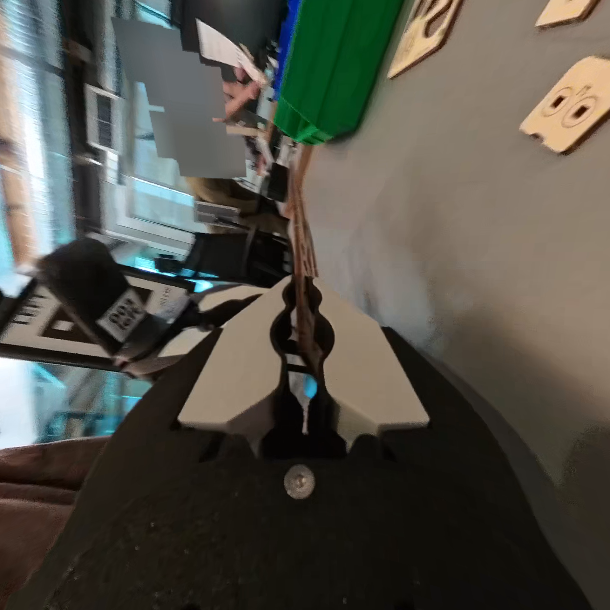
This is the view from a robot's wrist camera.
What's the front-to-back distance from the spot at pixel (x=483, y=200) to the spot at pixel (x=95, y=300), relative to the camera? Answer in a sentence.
Along the optical axis, the spot at pixel (x=95, y=300) lies beyond the spot at pixel (x=483, y=200) by 6.5 cm.
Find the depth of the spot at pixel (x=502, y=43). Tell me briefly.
The spot at pixel (x=502, y=43) sits 13.9 cm from the camera.
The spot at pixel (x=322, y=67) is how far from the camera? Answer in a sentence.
From the lens, the spot at pixel (x=322, y=67) is about 28.3 cm away.
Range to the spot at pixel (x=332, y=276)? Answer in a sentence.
From the lens, the spot at pixel (x=332, y=276) is about 30.4 cm away.
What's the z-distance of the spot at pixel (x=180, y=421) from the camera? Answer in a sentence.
The spot at pixel (x=180, y=421) has a depth from the camera of 6.4 cm.
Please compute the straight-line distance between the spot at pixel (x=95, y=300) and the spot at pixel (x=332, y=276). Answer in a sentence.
A straight line from the spot at pixel (x=95, y=300) to the spot at pixel (x=332, y=276) would be 22.3 cm long.
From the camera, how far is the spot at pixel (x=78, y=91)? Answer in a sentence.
From the viewpoint of this photo, the spot at pixel (x=78, y=91) is 327.2 cm away.
